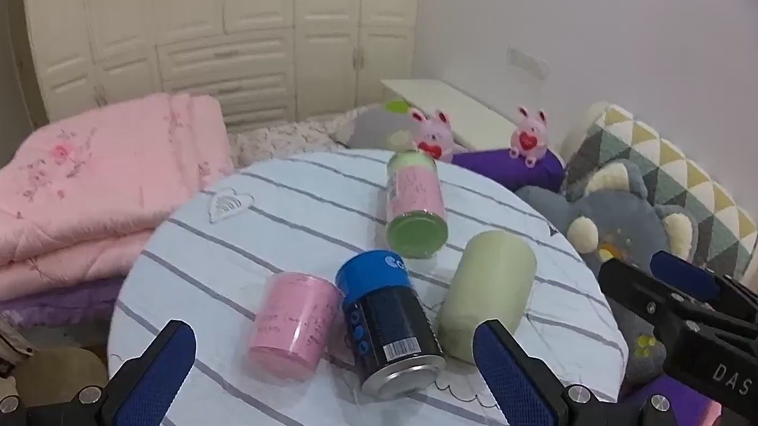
What's the grasp width for the pink cup? Answer in inches. Leave out the unit.

2.2

will need to grip the blue can, how wide is it
Answer in inches. Leave out the unit.

2.3

Which of the pink quilt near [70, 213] and the pink cup is the camera farther from?

pink quilt

